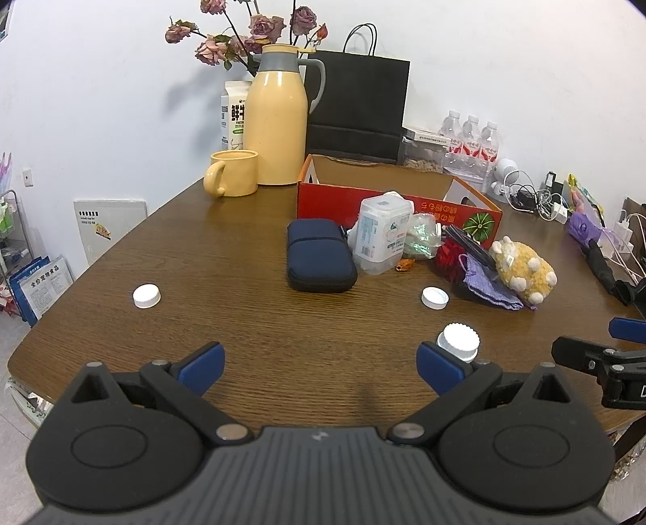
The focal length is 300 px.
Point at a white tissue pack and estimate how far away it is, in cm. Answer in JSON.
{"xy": [381, 234], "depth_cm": 32.6}
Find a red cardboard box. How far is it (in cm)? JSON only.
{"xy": [326, 200], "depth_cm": 42.0}
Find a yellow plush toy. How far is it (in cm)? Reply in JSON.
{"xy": [523, 270], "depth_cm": 28.6}
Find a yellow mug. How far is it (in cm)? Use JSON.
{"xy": [232, 174], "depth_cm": 52.6}
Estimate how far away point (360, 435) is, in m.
0.059
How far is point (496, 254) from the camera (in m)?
0.315
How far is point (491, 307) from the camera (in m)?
0.314
